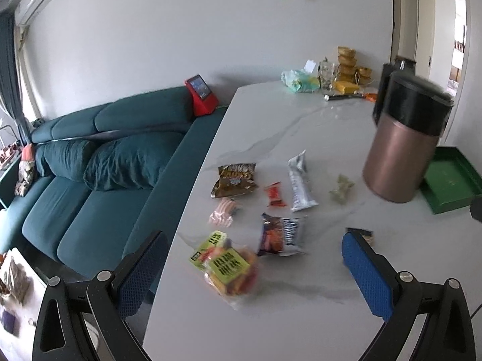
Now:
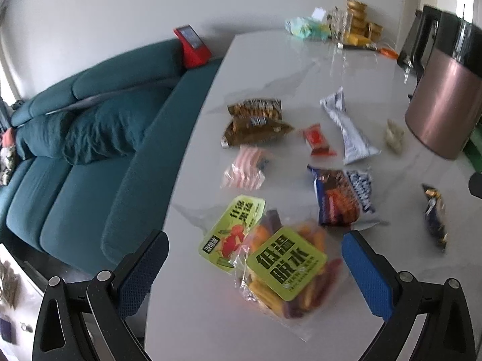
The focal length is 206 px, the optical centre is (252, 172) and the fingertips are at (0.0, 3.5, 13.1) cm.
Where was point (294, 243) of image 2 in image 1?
[233, 256]
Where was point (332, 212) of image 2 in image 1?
[267, 243]
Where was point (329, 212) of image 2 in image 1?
[264, 244]
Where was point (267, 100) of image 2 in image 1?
[244, 164]
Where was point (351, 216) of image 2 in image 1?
[278, 247]
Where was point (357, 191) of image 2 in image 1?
[285, 232]
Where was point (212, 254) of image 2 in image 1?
[196, 261]
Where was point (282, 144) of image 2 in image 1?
[251, 197]
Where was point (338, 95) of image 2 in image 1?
[299, 157]
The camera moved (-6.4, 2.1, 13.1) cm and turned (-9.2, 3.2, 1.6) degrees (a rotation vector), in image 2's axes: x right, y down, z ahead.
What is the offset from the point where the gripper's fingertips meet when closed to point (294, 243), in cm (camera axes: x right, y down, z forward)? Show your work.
In image 1: (233, 256)
Lens distortion: small
Corrected for the turn = (233, 256) rotated by (9.2, -3.2, -1.6) degrees = (224, 221)
Parallax in x = 224 - 294 = -70 px
Pixels from centre = 224 - 252 = -28 px
Depth = (focal length * move right - pixels from centre * move ahead) / parallax = (206 * (-6.4) - (-28) * 13.1) / (-70) = (-1318.4 - (-366.8)) / (-70) = -951.6 / (-70) = 13.6 cm
Right of the camera ≈ 2.9 cm
Down from the camera ≈ 5.0 cm
Offset = (right, down, depth) - fingertips = (2.9, 5.0, 13.6) - (0.0, 3.5, 13.1) = (2.9, 1.5, 0.5) cm
Is that point where the fingertips would close? maybe
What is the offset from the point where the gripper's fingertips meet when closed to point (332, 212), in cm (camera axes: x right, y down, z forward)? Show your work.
In image 1: (267, 243)
Lens distortion: too large to triangulate
Estimated depth ≈ 16.8 cm
Right of the camera ≈ 7.0 cm
Down from the camera ≈ 3.5 cm
Offset = (right, down, depth) - fingertips = (7.0, 3.5, 16.8) - (0.0, 3.5, 13.1) = (7.0, 0.0, 3.7) cm
Is that point where the fingertips would close? no
